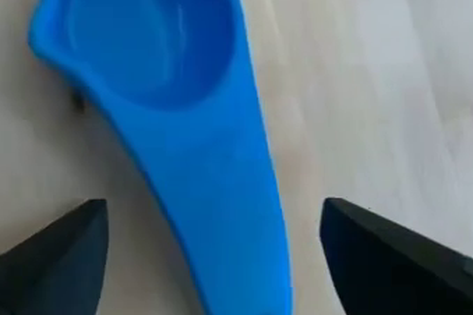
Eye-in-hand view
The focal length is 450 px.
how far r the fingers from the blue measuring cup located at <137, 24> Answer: About 5.0 centimeters from the blue measuring cup located at <137, 24>.
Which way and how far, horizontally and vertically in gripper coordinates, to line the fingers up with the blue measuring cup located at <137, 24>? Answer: The in-plane displacement from the gripper axis to the blue measuring cup located at <137, 24> amounts to 1.9 centimeters left and 4.3 centimeters up.
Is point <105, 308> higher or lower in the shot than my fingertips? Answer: Point <105, 308> is lower in the shot.
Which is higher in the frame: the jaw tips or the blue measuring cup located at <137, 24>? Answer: In the frame, the blue measuring cup located at <137, 24> appears higher than the jaw tips.
